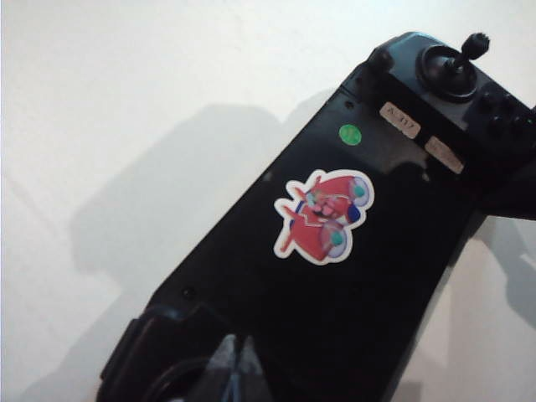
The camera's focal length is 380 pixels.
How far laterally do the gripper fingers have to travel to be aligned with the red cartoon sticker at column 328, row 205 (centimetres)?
2.9 centimetres to the right, roughly.

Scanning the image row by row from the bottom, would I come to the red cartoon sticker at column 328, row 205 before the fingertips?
No.

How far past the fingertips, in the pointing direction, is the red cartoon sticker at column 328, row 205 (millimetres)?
About 60 millimetres.

